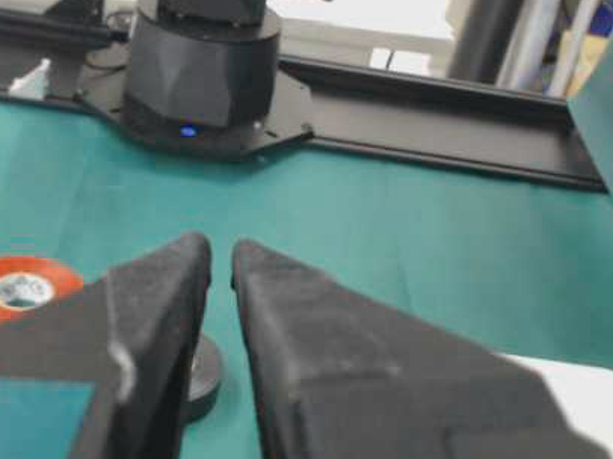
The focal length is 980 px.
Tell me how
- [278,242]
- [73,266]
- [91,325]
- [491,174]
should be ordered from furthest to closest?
[491,174]
[278,242]
[73,266]
[91,325]

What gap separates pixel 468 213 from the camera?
80.0cm

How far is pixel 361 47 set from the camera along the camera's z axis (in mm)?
1264

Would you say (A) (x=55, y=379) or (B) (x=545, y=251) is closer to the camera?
(A) (x=55, y=379)

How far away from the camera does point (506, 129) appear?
95.1 centimetres

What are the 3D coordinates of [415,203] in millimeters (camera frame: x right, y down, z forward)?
(88, -21, 797)

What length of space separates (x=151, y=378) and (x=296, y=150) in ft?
2.392

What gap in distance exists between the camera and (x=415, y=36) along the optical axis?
1267 millimetres

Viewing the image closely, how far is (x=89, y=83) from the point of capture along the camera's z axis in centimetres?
81.6

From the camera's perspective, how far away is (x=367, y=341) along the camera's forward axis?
10.0 cm

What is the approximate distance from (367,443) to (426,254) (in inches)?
25.87

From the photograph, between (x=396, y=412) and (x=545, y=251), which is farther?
(x=545, y=251)

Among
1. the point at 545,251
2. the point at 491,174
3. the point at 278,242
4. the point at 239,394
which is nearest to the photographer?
the point at 239,394

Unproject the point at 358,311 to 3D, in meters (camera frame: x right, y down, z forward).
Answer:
(0.006, 0.009, 0.111)

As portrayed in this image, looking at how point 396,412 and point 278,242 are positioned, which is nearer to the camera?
point 396,412

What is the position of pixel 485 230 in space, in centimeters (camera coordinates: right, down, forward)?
(14.0, 0.1, 78.2)

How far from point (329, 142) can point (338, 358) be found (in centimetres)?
75.3

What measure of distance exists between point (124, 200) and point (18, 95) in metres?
0.164

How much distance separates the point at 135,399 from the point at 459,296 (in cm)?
61.0

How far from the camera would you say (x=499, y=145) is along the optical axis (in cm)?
91.7

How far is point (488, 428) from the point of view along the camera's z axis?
0.268ft

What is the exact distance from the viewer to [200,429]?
0.528 meters

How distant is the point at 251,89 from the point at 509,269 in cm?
24.7
